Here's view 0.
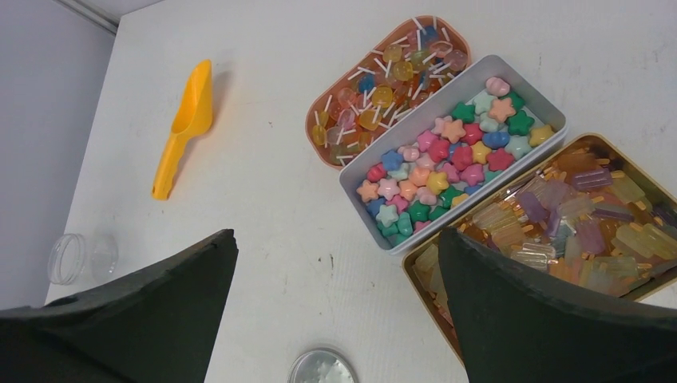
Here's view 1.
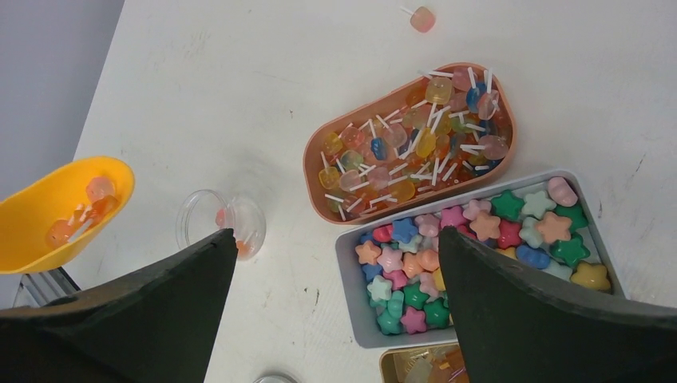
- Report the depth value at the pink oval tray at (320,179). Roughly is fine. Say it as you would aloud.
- Thirty-five centimetres
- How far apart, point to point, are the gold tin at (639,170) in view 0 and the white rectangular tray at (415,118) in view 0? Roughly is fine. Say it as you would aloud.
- Eighteen centimetres
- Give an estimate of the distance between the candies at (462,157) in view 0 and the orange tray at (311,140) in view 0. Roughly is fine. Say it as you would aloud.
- Sixteen centimetres
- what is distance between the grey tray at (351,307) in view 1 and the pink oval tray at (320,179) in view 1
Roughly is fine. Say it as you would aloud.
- Thirteen centimetres
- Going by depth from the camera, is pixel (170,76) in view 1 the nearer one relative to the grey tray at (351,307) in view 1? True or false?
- False
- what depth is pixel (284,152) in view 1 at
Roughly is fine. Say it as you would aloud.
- Forty-one centimetres
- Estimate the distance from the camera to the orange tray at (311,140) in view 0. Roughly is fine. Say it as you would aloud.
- Thirty-nine centimetres
